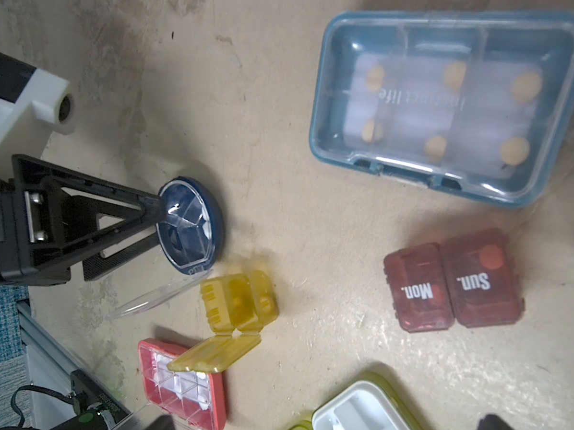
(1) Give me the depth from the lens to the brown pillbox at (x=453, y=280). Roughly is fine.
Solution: 15 centimeters
